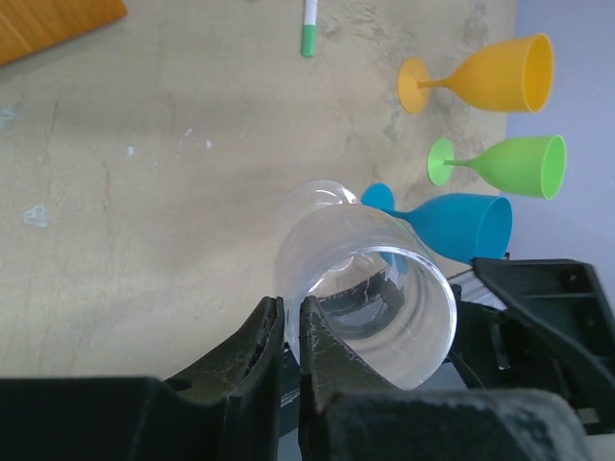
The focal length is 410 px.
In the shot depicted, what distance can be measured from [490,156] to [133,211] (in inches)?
18.09

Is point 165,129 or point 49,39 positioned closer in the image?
point 49,39

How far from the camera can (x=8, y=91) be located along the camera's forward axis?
0.924ft

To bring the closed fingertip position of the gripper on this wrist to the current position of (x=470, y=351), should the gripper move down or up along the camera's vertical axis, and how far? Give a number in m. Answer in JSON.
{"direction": "down", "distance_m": 0.062}

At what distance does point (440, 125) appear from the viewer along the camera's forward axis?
24.84 inches

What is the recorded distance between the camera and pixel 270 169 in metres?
0.44

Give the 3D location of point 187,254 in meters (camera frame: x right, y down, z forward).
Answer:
(-0.112, 0.022, 0.389)

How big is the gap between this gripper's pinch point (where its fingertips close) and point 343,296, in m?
0.05

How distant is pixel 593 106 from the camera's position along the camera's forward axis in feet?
2.29

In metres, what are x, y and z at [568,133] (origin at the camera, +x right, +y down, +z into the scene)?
(0.471, -0.176, 0.733)

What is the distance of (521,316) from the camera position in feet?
0.79

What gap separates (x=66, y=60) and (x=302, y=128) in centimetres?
22.9

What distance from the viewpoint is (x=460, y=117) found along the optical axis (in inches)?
26.25

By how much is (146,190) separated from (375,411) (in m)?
0.36

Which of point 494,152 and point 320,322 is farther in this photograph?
point 494,152

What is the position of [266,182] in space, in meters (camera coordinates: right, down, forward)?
(-0.043, -0.050, 0.435)

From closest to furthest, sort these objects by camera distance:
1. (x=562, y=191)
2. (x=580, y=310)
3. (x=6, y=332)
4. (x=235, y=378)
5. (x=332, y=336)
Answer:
(x=235, y=378) → (x=332, y=336) → (x=580, y=310) → (x=6, y=332) → (x=562, y=191)

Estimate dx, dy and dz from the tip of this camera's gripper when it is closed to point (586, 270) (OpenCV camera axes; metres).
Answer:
(0.184, -0.001, 0.110)

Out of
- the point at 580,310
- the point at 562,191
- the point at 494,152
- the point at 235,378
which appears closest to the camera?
the point at 235,378

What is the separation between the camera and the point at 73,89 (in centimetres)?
30.7

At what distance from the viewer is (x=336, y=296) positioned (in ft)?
0.62

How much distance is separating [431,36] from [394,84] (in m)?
0.11

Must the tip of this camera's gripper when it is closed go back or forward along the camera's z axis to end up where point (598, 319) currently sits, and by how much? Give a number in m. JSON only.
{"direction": "forward", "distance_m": 0.099}

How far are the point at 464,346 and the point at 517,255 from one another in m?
0.62

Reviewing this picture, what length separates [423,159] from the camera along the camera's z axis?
617mm

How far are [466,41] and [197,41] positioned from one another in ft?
1.52

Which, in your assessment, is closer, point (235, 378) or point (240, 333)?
point (235, 378)
